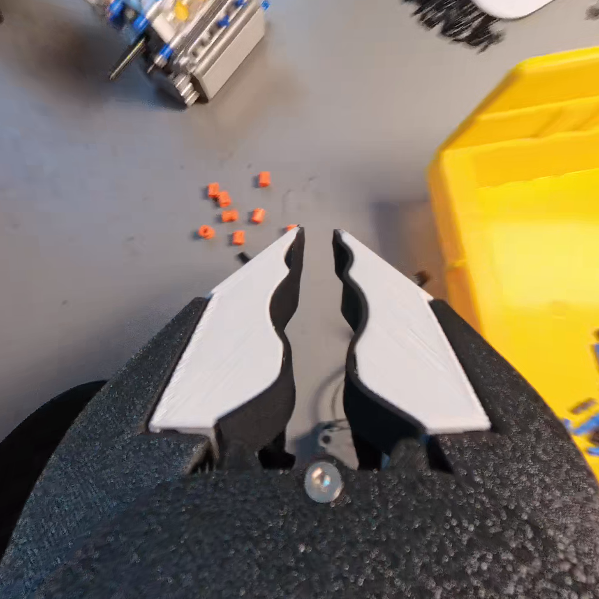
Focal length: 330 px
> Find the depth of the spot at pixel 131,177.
It's 0.234 m away.
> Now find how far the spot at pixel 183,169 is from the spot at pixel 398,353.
0.213 m or so.
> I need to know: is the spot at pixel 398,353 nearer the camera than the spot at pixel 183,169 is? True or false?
True.
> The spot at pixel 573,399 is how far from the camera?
Maybe 0.200 m.
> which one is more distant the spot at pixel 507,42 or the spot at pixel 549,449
That would be the spot at pixel 507,42.
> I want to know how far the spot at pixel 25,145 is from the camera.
I'd estimate 0.240 m.
